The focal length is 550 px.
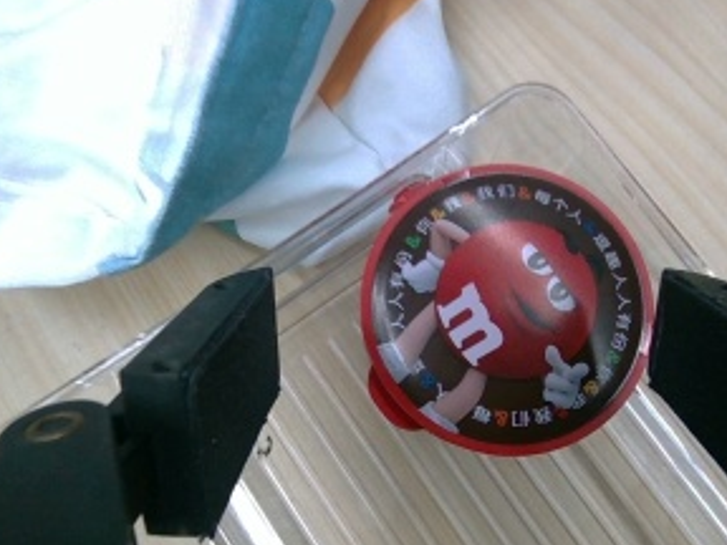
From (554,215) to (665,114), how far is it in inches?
5.98

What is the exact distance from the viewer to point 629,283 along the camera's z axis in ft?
0.304

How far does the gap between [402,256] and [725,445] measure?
0.068m

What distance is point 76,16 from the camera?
172 millimetres

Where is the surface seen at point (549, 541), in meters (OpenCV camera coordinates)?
(0.062, 0.090, 0.178)

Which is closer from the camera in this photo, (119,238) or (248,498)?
(119,238)

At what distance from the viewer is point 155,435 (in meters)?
0.068

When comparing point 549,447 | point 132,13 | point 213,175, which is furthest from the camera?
point 132,13

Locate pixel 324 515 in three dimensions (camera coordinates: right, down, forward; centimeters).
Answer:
(-1.3, 8.1, 18.5)

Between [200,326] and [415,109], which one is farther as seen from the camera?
[415,109]

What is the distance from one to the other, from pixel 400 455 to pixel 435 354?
3.42 inches

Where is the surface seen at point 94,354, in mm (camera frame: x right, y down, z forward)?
(-95, 29, 204)

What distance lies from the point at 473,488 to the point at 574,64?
0.553 ft

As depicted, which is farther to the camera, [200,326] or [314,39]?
[314,39]

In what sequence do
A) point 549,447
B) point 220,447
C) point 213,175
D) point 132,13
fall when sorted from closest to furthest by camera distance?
1. point 220,447
2. point 549,447
3. point 213,175
4. point 132,13

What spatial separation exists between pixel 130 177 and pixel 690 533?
8.44 inches

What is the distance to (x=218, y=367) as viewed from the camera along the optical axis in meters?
0.073

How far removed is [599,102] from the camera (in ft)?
0.694

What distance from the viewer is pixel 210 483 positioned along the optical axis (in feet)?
0.232

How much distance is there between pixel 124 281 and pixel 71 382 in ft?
0.127

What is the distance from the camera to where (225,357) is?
75 millimetres

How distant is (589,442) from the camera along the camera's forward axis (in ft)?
0.604

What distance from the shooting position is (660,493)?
7.06 inches
